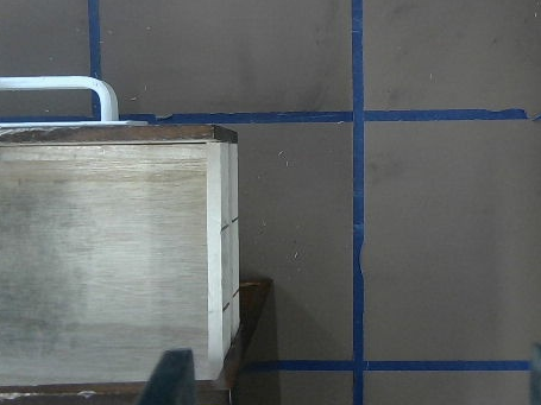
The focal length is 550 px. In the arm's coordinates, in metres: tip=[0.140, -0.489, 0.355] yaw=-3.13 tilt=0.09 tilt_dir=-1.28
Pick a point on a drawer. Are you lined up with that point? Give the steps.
Drawer: pixel (79, 242)
Going straight down, the gripper lands at: (343, 216)
Error right in the image: about -0.194 m
Error up in the image: about -0.002 m
Image right, in the arm's axes = (cos(yaw), sin(yaw)) = (cos(-3.13), sin(-3.13)) = (-1.000, -0.012)
Image up, in the arm's axes = (-sin(yaw), cos(yaw)) = (0.012, -1.000)
Move = error right * image right + error up * image up = -0.194 * (-1.000, -0.012) + (-0.002) * (0.012, -1.000) = (0.194, 0.004) m
Target = tip + move = (0.140, -0.489) + (0.194, 0.004) = (0.334, -0.485) m
Length of the move = sqrt(0.194^2 + 0.004^2) = 0.194 m
Lined up (within 0.02 m)? 0.194 >= 0.02, so no
